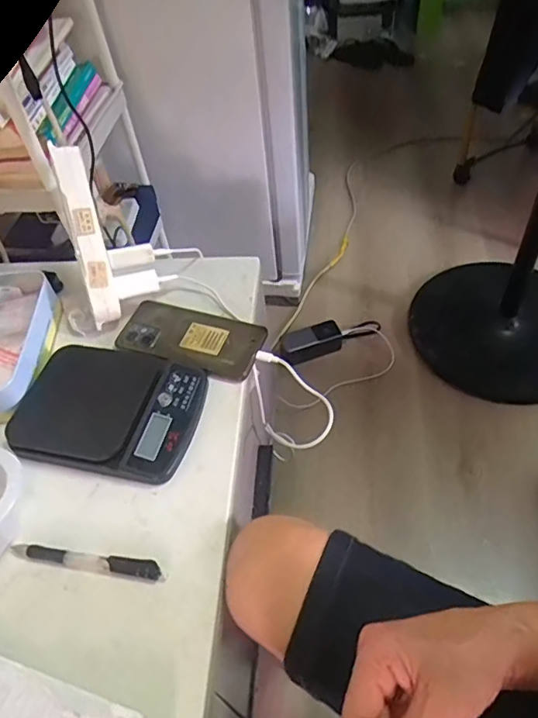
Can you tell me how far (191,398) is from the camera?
543 millimetres

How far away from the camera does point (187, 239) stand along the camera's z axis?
115.9 cm

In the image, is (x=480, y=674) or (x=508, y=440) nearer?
(x=480, y=674)

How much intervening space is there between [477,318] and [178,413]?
0.79m

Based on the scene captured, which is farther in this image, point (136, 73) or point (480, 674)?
point (136, 73)

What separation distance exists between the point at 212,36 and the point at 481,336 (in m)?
0.77

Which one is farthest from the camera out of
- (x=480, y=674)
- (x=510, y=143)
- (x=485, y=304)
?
(x=510, y=143)

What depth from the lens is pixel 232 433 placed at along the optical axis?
528mm

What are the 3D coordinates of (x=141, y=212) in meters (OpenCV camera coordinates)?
(-0.231, -0.266, 0.953)

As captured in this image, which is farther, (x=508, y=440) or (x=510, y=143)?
(x=510, y=143)

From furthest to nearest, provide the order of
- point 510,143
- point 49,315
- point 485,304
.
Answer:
point 510,143 > point 485,304 > point 49,315

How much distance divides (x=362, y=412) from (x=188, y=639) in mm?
646

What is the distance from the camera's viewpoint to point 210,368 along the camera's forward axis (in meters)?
0.57

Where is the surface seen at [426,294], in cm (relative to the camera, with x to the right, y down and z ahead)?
(35.9, -14.7, 119.7)

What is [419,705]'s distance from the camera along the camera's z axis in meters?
0.29

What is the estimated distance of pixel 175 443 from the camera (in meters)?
0.51

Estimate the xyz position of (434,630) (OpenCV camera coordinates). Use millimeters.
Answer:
(102, 167, 323)

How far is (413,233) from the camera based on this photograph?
4.370ft

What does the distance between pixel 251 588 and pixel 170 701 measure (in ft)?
0.31

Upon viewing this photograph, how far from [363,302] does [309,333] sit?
188 mm

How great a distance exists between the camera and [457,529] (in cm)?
88.0

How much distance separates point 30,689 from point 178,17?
3.067 ft

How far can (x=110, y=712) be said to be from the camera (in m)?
0.37
